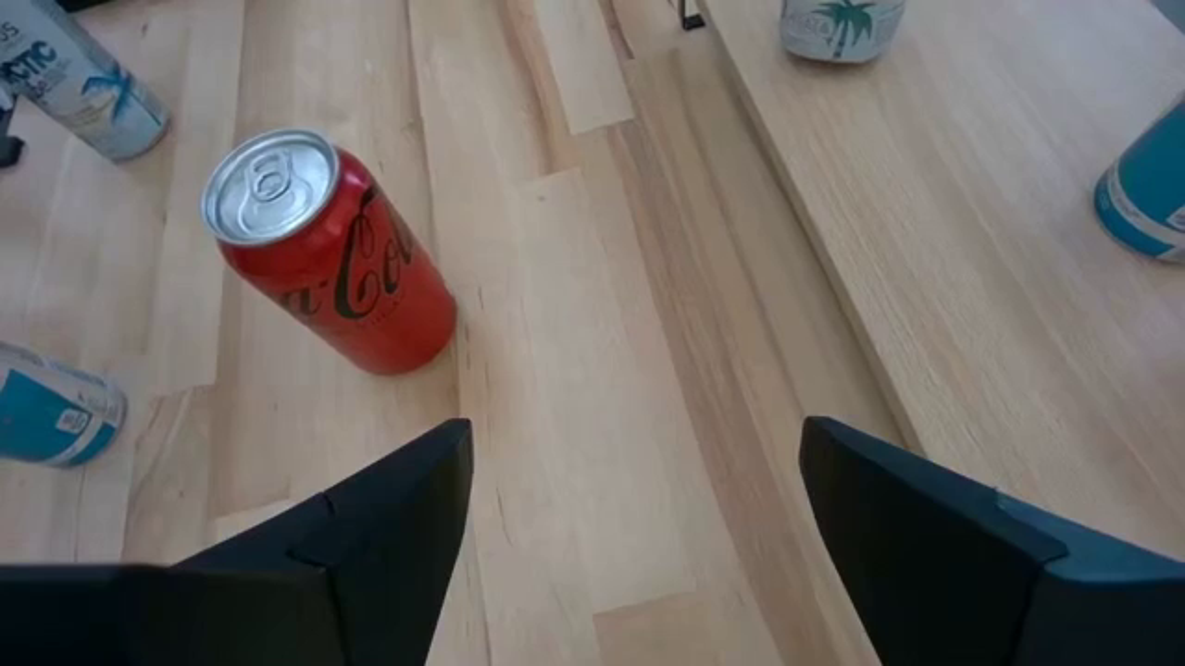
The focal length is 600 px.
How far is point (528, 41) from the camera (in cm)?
42.0
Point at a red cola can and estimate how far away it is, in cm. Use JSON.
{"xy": [319, 243], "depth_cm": 22.1}
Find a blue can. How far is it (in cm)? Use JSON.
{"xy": [1141, 185], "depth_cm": 22.6}
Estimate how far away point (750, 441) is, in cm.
27.8
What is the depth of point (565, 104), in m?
0.388
